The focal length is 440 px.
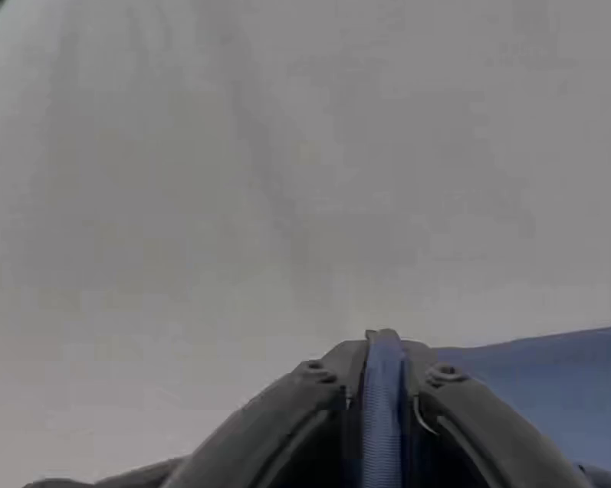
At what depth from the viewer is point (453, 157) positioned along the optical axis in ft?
0.54

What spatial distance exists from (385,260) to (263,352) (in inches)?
2.05

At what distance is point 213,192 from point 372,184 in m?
0.07

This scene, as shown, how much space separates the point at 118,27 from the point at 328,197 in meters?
0.20

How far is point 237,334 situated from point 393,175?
0.274 ft

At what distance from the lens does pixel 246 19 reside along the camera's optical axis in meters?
0.23

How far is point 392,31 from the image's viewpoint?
20.4 centimetres

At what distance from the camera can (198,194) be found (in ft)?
0.59

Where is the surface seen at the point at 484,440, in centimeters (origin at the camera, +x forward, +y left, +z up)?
(7.0, -3.0, -3.7)

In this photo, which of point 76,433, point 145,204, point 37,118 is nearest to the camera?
point 76,433

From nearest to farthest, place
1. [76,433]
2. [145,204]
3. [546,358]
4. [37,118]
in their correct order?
[546,358]
[76,433]
[145,204]
[37,118]

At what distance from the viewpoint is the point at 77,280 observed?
172 millimetres

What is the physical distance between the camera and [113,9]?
0.882 ft

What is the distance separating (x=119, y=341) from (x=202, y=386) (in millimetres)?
39

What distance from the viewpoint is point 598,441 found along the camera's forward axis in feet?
0.35

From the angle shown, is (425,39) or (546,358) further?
(425,39)

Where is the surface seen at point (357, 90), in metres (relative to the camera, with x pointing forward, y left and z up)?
(0.189, -0.023, 0.070)

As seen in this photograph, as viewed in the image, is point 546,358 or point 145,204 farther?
point 145,204

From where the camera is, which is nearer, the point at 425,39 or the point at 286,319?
the point at 286,319

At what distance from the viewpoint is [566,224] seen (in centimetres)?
14.1

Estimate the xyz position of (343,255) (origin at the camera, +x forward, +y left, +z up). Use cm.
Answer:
(15.4, -1.3, -0.4)

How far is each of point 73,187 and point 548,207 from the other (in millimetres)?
211

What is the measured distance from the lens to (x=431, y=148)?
16.7cm
